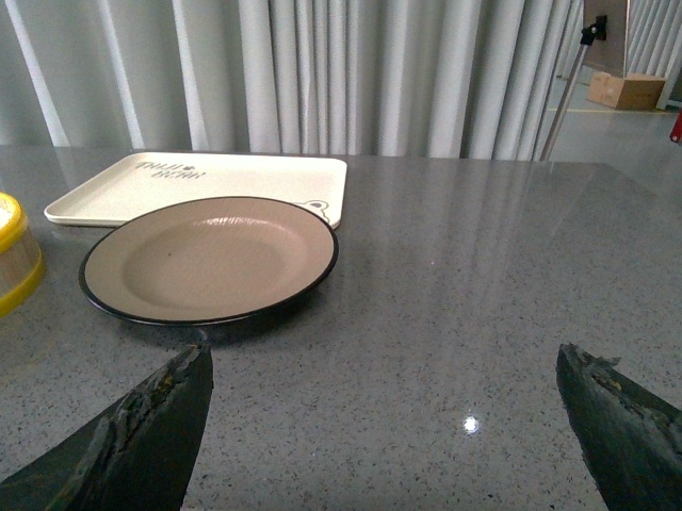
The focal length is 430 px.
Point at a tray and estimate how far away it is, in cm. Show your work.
Pixel: (147, 181)
Endpoints: (75, 189), (343, 190)
Apparent size = √((343 − 75)² + (190 − 189)²) = 268 px
True size ≈ 38.6 cm
Depth = focal length × true size / apparent size = 430 × 38.6 / 268 = 61.9 cm
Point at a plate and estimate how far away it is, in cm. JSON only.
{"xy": [221, 260], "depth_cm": 42.2}
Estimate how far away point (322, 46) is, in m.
0.708
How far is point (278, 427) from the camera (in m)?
0.279
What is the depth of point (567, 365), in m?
0.097
